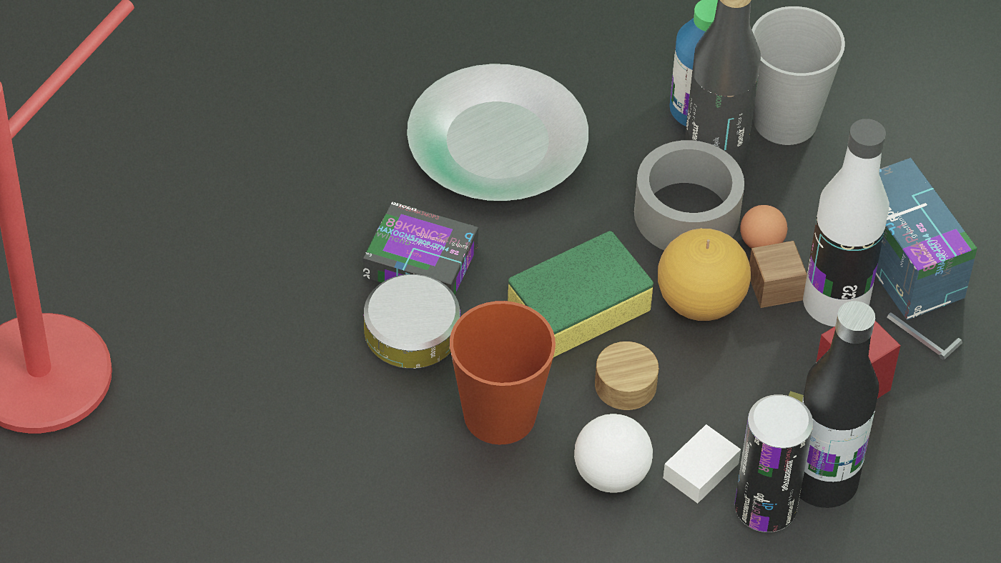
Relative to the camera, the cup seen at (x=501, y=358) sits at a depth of 2.45 metres.
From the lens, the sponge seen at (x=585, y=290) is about 2.49 metres away.
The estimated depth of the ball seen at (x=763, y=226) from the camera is 2.54 metres.
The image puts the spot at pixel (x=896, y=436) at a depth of 2.45 metres.
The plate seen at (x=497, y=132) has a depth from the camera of 2.65 metres.
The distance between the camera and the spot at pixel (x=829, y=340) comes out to 2.43 metres.
